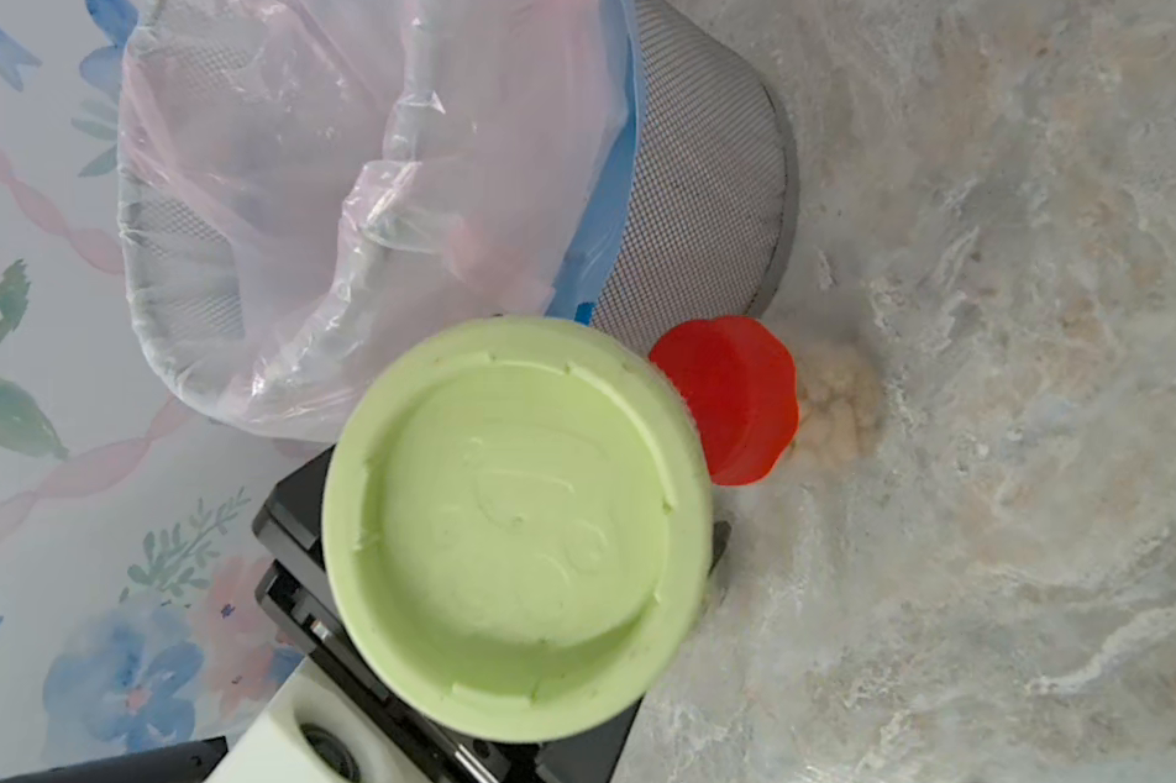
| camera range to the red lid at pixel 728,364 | 36 centimeters. |
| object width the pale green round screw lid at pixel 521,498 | 8 centimeters. |
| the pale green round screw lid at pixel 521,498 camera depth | 16 centimeters. |
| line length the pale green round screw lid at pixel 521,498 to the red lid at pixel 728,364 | 21 centimeters. |
